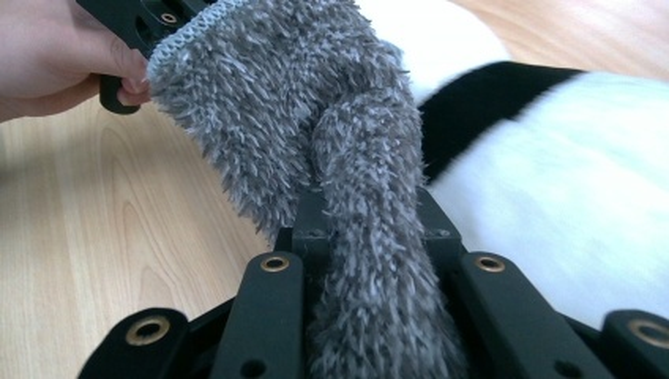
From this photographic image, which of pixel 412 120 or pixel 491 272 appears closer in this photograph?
pixel 491 272

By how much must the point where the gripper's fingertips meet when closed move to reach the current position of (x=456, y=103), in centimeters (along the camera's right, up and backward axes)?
(3.3, 3.6, -0.4)

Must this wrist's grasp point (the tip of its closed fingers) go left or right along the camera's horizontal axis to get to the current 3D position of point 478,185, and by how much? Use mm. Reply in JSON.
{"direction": "right", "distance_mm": 34}

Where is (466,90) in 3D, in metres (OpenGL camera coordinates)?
(0.046, 0.034, -0.119)

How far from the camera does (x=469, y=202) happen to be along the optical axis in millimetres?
100

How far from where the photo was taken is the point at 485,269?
0.069 metres

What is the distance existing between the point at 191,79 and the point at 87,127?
0.906ft

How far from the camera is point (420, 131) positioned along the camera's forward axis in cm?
9.7

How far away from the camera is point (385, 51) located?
95mm

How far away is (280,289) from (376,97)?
0.057m

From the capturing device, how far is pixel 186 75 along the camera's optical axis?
9.3 cm

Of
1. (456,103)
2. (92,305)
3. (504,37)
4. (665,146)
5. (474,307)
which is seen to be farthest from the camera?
(504,37)

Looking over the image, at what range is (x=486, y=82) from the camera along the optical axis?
11.8cm

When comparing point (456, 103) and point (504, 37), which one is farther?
point (504, 37)

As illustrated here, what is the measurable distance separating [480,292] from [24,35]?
20.7 cm

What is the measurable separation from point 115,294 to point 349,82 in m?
0.211

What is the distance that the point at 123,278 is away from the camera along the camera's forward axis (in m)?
0.222

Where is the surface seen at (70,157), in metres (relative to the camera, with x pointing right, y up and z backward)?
(-0.221, 0.027, -0.285)

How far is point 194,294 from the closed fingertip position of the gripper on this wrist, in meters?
0.148

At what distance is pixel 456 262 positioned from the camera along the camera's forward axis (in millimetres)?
73

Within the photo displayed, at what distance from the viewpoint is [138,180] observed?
0.860 feet

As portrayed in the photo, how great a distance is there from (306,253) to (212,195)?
189mm

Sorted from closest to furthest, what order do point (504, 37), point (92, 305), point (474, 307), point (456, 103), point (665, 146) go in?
point (474, 307) → point (665, 146) → point (456, 103) → point (92, 305) → point (504, 37)

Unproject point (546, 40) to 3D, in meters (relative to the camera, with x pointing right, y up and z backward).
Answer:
(0.177, 0.124, -0.283)

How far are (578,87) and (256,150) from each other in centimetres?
10.3

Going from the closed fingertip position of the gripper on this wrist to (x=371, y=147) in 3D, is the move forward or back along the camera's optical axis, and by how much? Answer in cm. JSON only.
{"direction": "back", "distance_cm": 2.8}
